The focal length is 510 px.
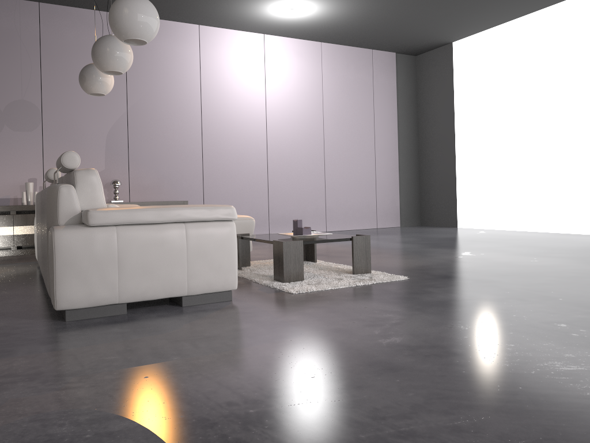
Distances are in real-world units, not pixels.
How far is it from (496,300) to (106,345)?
1908 mm

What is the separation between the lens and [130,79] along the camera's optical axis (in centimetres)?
667

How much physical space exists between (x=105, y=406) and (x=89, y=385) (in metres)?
0.20

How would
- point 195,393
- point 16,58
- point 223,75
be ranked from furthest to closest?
point 223,75 > point 16,58 > point 195,393

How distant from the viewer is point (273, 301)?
109 inches

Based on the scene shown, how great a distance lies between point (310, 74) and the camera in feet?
26.2

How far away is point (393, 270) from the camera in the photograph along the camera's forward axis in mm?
3796

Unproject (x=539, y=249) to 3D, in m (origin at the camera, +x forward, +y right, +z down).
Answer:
(4.92, 2.36, 0.51)

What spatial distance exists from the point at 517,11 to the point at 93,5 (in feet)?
18.2

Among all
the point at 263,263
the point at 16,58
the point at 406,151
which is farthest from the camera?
the point at 406,151

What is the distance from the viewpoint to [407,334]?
6.79 ft

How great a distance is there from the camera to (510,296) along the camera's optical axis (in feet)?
9.03

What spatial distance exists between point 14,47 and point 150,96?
1.65 m

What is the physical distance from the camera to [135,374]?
1.68 metres

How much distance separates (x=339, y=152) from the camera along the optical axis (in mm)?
8213

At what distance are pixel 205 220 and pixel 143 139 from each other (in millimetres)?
4367

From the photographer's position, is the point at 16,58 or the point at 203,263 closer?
the point at 203,263

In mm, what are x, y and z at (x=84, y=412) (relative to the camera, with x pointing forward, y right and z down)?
(1387, -572, 586)

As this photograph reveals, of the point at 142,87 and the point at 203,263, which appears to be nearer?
the point at 203,263

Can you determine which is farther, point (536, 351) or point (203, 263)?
point (203, 263)

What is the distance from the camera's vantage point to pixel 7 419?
1356 mm

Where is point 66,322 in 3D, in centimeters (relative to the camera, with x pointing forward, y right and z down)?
(243, -109, 60)

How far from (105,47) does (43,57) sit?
9.70 ft
